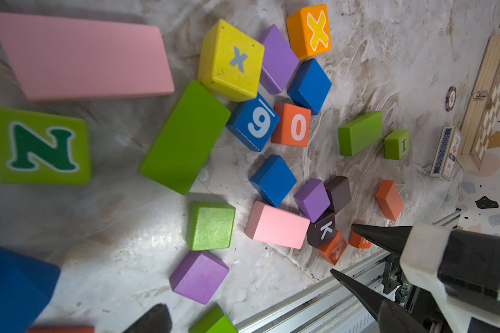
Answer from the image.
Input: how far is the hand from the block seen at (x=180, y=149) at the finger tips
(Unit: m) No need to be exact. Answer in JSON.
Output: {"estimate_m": 0.10}
